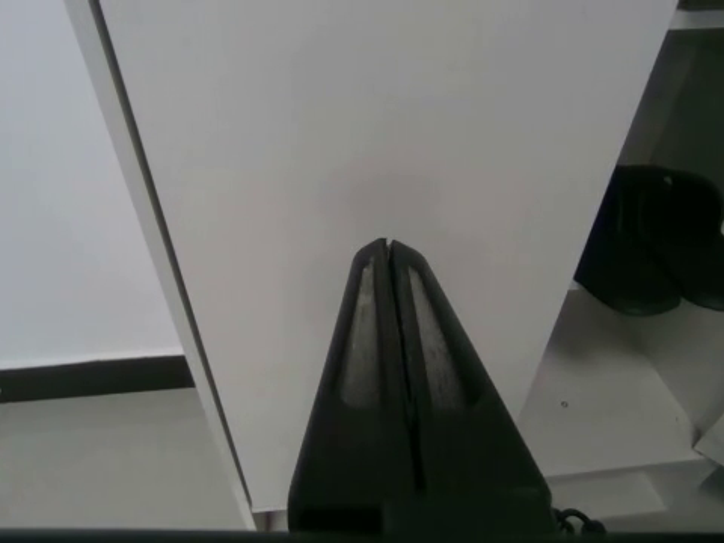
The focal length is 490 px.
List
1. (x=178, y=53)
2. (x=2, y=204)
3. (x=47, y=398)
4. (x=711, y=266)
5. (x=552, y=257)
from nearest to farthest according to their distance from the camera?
(x=178, y=53), (x=552, y=257), (x=711, y=266), (x=2, y=204), (x=47, y=398)

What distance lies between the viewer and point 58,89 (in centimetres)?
40.9

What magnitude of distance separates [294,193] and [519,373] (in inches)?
8.28

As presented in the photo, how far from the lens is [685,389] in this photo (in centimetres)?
49.8

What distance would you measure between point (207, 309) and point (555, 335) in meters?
0.439

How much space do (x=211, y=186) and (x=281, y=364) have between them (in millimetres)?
127

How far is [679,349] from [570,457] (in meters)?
0.156

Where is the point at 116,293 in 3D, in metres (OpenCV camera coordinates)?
(-0.276, 0.025, 0.553)

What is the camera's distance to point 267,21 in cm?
17.8

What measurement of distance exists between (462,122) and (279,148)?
7.9cm

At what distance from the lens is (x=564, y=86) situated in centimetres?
21.2

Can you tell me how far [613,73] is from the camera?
0.211 meters

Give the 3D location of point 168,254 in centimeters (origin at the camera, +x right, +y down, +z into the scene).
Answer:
(-9.2, -0.8, 23.5)

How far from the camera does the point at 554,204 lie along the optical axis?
9.94 inches

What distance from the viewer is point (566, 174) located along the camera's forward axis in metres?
0.242

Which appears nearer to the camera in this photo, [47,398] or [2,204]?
[2,204]

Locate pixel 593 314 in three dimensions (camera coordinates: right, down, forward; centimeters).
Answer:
(27.4, 5.1, 59.6)

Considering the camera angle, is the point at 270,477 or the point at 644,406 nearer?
the point at 270,477

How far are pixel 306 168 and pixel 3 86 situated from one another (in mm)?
345

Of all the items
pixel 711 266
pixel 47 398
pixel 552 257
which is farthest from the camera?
pixel 47 398

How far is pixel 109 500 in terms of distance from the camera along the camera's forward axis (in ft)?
1.812

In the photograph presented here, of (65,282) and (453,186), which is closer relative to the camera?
(453,186)

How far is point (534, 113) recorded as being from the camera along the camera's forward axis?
218 millimetres
